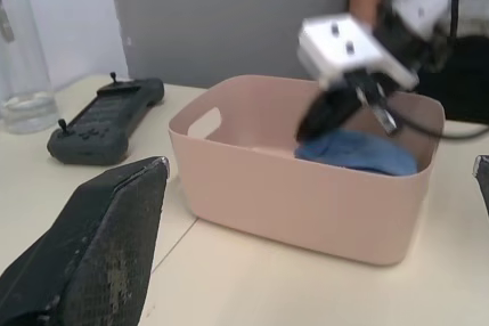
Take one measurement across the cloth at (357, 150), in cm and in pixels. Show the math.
True size ≈ 9.6 cm
Edge pixels: (308, 141), (415, 162)
Size in pixels = √((415 - 308)² + (162 - 141)²) = 109 px
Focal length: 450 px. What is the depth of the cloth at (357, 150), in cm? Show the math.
Depth = focal length · true size / size in pixels = 450 · 9.6 / 109 = 39.6 cm
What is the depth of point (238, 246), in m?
0.394
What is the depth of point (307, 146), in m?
0.414
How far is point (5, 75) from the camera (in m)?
0.586
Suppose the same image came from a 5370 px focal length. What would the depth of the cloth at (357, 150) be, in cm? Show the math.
Depth = focal length · true size / size in pixels = 5370 · 9.6 / 109 = 473.0 cm
